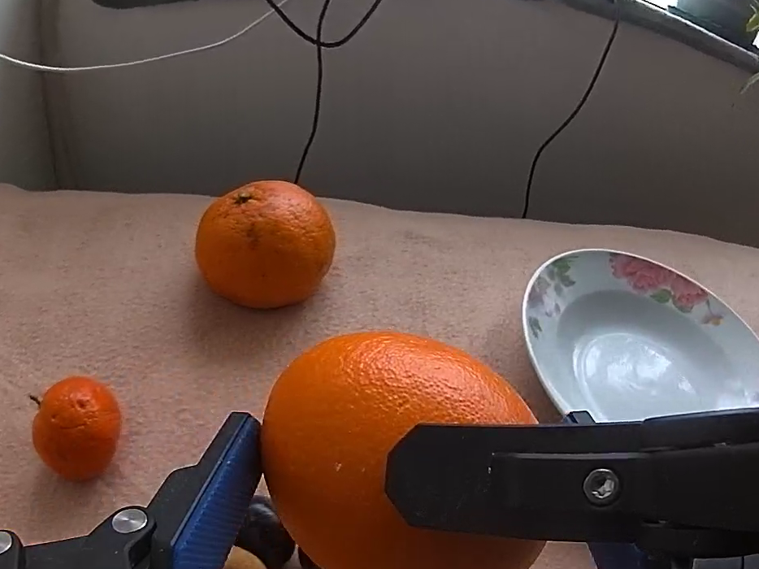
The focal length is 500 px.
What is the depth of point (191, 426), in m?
0.19
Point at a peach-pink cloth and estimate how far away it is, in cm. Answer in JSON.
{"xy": [14, 275], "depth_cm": 22.5}
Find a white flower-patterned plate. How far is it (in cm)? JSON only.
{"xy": [539, 316], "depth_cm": 25.2}
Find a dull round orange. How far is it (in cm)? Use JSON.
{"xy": [264, 243], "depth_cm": 22.7}
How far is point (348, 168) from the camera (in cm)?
46.8
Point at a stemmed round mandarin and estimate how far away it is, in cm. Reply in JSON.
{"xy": [75, 425], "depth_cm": 14.6}
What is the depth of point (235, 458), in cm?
9.9
